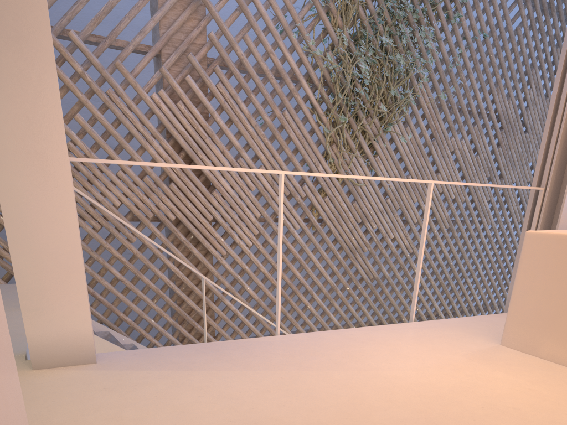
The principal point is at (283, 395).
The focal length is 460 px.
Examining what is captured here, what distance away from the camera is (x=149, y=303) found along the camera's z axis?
259cm

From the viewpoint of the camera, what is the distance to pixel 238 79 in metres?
2.43

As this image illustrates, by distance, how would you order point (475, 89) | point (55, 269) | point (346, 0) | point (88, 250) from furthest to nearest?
point (475, 89) → point (346, 0) → point (88, 250) → point (55, 269)

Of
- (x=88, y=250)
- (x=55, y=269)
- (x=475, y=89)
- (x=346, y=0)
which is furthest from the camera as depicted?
(x=475, y=89)

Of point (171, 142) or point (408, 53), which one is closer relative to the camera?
point (171, 142)

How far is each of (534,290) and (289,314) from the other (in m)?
1.93

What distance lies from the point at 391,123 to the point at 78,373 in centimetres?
280

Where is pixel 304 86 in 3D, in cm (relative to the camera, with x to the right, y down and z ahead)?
(12, -179, 263)

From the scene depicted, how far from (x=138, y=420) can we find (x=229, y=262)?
3652 mm

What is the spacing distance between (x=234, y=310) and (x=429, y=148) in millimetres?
1887

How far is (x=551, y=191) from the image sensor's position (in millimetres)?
1775

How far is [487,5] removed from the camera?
3099 mm

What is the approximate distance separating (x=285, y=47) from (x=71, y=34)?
1.12 metres

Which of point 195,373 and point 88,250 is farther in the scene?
point 88,250

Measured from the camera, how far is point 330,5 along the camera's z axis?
255 cm

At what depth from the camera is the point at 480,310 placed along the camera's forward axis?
4249mm

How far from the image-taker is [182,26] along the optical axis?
2285 mm

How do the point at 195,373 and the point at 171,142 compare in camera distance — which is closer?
the point at 195,373

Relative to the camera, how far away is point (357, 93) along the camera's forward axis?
2862mm

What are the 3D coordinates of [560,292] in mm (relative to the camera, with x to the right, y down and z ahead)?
(771, -288, 1270)

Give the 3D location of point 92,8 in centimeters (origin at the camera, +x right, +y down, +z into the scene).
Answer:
(-134, -273, 321)

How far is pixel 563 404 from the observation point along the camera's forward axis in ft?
3.38

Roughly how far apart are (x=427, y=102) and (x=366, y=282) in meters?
1.25
